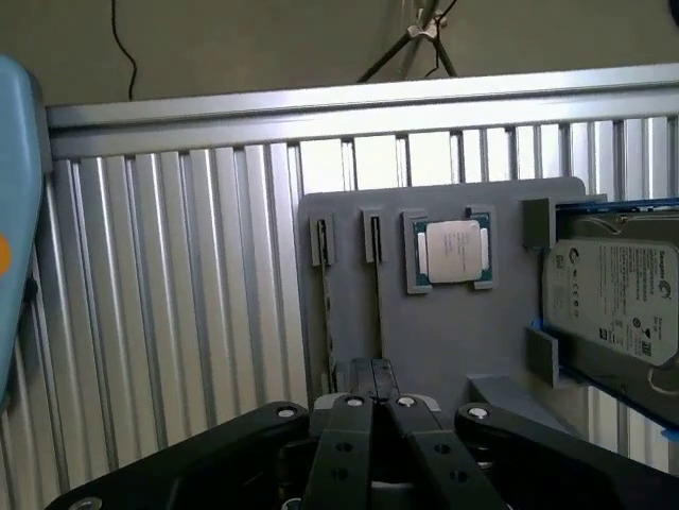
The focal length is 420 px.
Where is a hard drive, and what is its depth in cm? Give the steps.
Pixel: (611, 266)
Endpoints: (610, 204), (610, 392)
Apparent size = 392 - 204 = 188 px
Physical size: about 10.6 cm
Distance from the camera = focal length * physical size / apparent size = 420 * 10.6 / 188 = 23.7 cm
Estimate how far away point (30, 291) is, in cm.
30.6
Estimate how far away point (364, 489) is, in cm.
7.3
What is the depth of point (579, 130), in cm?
30.7
